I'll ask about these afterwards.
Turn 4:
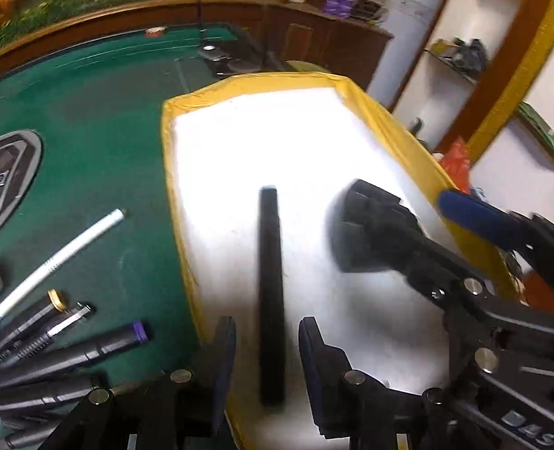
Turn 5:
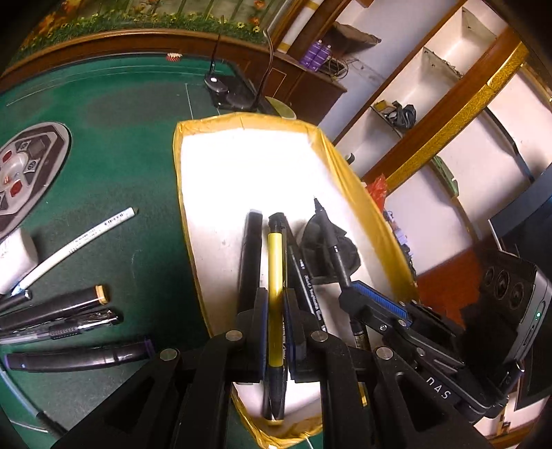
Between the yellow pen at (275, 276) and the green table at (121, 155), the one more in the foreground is the yellow pen.
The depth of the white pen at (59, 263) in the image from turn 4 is 14.4 centimeters.
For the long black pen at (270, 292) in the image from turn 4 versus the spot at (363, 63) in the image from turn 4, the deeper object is the spot at (363, 63) in the image from turn 4.
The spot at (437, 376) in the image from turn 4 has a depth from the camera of 13.7 centimeters.
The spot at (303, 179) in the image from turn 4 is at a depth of 20.8 centimeters.
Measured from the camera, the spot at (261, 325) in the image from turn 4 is 14.3 centimeters away.
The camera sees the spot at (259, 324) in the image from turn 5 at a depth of 8.6 centimeters.
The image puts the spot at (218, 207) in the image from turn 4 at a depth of 18.7 centimeters.
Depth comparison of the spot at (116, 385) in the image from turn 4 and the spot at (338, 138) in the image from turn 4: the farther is the spot at (338, 138) in the image from turn 4.
